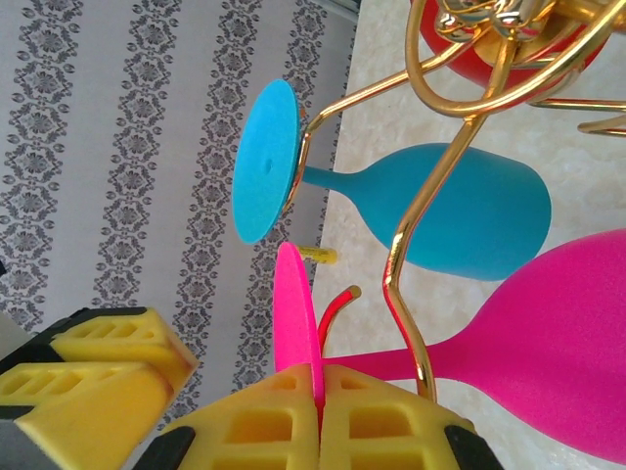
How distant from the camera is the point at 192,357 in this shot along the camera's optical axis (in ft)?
0.464

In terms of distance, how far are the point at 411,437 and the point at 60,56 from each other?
2.337 feet

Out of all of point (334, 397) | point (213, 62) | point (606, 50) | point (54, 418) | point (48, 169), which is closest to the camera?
point (334, 397)

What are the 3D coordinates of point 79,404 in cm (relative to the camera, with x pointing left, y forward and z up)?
(7.2, 11.7, -5.1)

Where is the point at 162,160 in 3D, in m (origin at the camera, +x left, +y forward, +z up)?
(0.258, 0.658, 0.136)

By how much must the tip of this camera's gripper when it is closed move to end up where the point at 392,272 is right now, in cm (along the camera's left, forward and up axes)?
(-2.0, 0.6, 2.7)

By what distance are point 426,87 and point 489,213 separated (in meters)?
0.117

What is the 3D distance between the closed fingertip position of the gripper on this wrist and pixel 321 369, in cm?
1.6

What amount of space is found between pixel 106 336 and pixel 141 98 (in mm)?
584

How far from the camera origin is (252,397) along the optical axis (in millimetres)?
73

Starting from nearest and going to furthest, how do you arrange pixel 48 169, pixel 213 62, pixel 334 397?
pixel 334 397 → pixel 48 169 → pixel 213 62

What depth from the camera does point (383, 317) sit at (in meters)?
0.555

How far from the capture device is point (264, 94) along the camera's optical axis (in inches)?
7.48

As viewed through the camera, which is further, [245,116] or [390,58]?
[245,116]

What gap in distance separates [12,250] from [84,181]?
0.477ft

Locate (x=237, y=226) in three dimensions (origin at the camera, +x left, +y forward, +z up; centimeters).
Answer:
(3.9, 19.8, 0.6)

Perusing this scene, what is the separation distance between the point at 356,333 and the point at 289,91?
0.498m

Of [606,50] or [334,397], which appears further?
[606,50]

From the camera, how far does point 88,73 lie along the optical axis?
0.589 metres

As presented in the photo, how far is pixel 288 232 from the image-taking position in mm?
788

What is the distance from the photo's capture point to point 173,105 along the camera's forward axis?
65.3 centimetres

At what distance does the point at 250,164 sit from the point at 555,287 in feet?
0.474

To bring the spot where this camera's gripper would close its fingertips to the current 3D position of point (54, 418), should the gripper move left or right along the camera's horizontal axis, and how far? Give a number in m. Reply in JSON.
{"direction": "left", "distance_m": 0.078}

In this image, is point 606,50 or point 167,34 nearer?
point 606,50

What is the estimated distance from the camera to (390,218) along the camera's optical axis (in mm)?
201

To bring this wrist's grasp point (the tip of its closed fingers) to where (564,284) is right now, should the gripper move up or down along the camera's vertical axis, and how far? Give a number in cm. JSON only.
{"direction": "up", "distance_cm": 2.2}

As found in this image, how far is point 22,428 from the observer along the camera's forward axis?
0.112m
